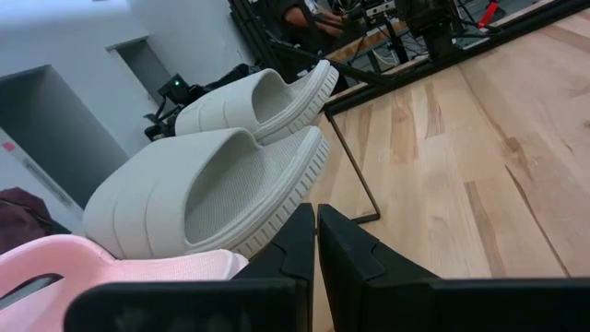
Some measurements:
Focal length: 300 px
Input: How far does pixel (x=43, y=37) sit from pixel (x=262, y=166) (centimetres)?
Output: 460.4cm
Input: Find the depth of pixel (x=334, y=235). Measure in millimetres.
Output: 82mm
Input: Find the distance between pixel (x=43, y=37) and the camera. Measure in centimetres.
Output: 347.1cm
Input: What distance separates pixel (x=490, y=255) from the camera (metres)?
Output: 0.248m
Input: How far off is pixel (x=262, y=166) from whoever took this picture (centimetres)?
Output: 21.4cm
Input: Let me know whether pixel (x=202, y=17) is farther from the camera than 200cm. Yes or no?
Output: yes
